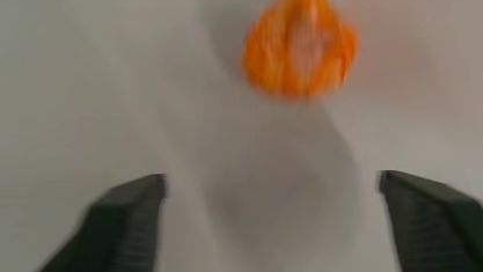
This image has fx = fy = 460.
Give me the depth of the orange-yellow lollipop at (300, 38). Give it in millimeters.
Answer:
111
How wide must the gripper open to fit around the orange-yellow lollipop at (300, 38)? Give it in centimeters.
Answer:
2.8
